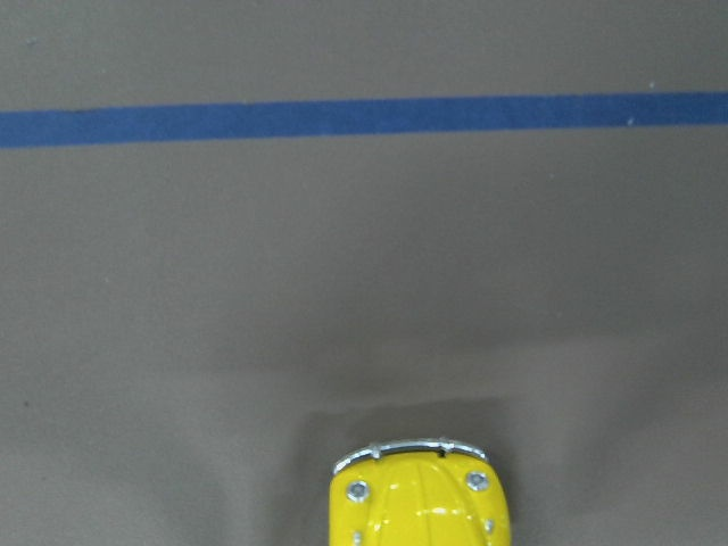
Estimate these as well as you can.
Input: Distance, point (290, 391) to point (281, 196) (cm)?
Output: About 5.7 cm
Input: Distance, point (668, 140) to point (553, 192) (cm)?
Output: About 4.0 cm
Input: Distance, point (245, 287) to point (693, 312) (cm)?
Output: About 13.9 cm
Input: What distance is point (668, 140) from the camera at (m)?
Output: About 0.163 m
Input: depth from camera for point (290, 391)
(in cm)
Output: About 15.6 cm
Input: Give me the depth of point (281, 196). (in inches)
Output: About 6.0 in
